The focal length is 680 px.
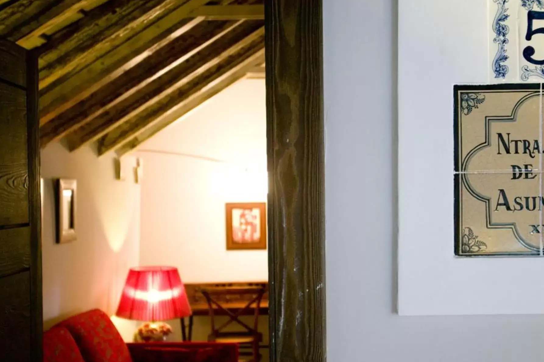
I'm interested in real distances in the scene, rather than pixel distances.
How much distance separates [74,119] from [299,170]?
3084mm

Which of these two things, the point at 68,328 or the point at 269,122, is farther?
the point at 68,328

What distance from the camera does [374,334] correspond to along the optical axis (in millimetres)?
1470

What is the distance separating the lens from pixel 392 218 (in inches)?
57.9

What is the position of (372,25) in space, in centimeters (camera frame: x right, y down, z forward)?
(22, -34, 148)

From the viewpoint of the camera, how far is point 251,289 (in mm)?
6134

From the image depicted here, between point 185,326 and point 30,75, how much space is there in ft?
15.0

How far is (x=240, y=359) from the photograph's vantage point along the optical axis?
20.2 ft

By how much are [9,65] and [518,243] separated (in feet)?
5.26

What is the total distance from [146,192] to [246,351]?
1864 mm

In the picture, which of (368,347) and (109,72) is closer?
(368,347)

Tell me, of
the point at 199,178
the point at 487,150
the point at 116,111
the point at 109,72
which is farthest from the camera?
the point at 199,178

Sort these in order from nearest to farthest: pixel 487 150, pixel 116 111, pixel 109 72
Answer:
pixel 487 150 < pixel 109 72 < pixel 116 111

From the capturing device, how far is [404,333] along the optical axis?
4.80ft

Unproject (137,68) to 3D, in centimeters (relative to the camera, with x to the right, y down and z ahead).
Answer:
(-85, -72, 452)

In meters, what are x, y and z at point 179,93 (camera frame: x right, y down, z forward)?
(-0.73, -0.69, 5.57)

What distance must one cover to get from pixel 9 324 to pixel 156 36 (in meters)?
2.25

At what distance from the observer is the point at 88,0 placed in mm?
3026

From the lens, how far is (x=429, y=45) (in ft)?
4.75

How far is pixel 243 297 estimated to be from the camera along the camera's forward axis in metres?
6.35

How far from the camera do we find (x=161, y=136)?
6.87m

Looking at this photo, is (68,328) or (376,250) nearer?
(376,250)

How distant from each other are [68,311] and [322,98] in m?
3.45
